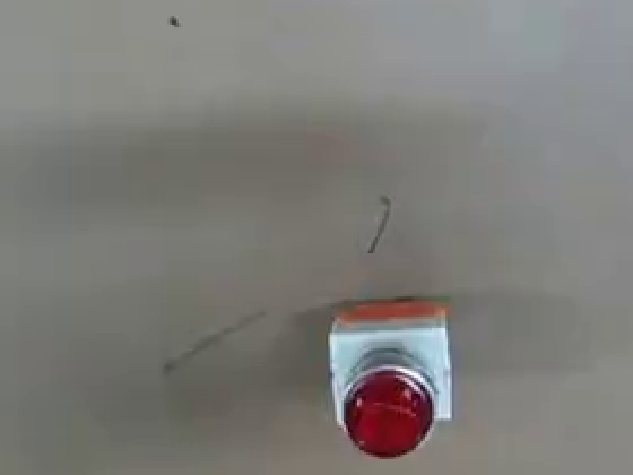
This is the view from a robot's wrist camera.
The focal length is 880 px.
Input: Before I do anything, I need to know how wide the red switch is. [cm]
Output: ~2.5 centimeters
